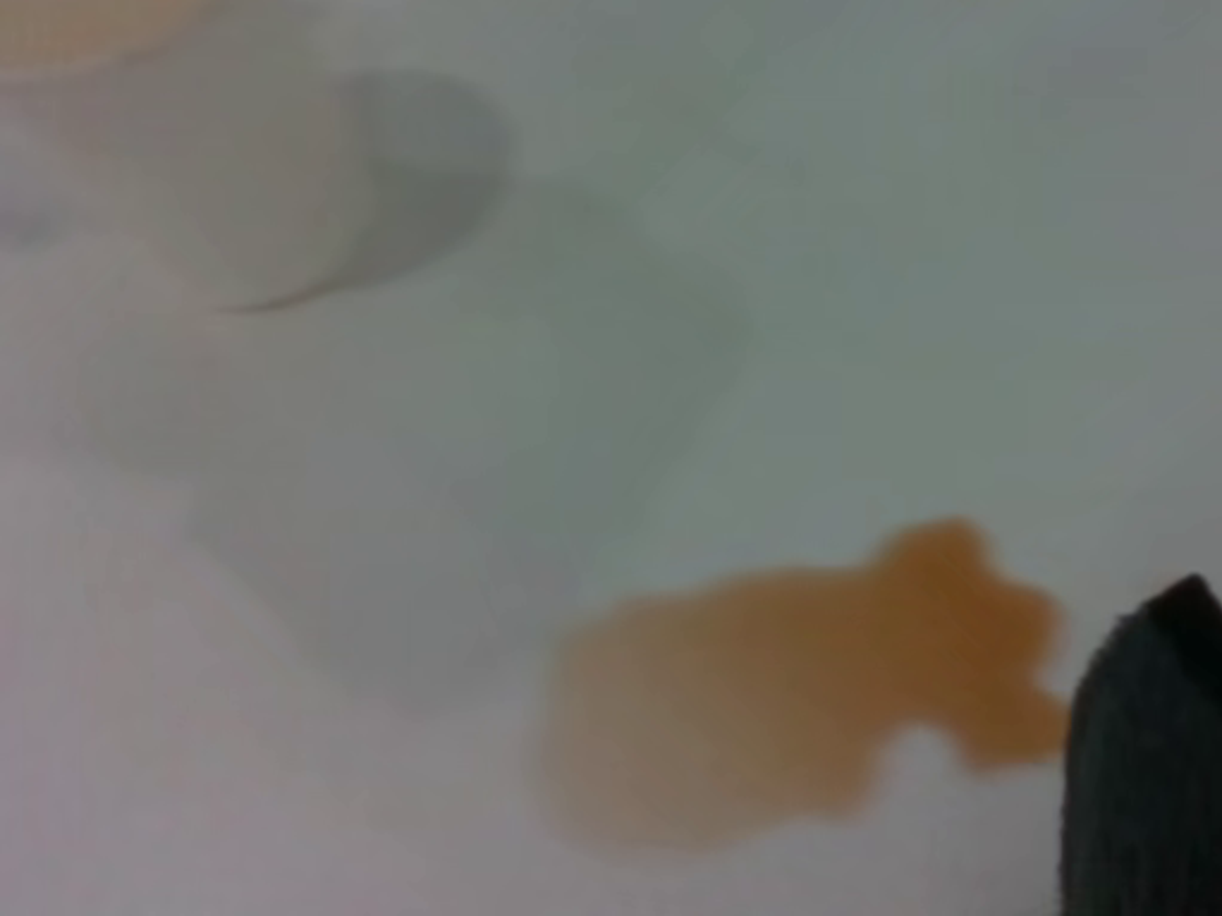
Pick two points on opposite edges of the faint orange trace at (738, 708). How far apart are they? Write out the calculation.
Real span ≈ 9.5 cm
Edge pixels: (539, 762), (1059, 623)
Span in pixels = √((1059 - 539)² + (762 - 623)²) = 538 px
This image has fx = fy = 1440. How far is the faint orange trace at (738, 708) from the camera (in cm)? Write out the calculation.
Depth = focal length × real span / span in pixels = 1440 × 9.5 / 538 = 25.4 cm
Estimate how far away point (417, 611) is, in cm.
27.9
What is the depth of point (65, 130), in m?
0.268
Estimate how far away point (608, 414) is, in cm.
29.8
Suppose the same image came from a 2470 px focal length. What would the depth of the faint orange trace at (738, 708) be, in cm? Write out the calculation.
Depth = focal length × real span / span in pixels = 2470 × 9.5 / 538 = 43.6 cm
